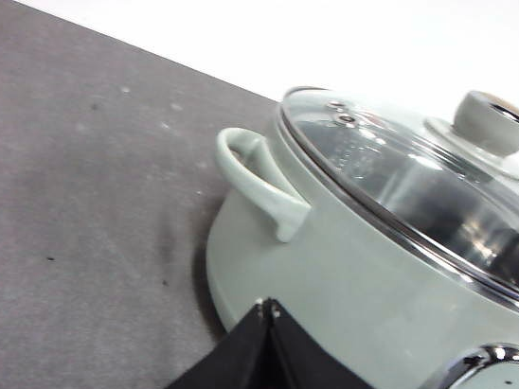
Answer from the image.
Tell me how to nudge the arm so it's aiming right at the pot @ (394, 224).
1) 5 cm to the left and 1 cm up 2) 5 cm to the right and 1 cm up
2
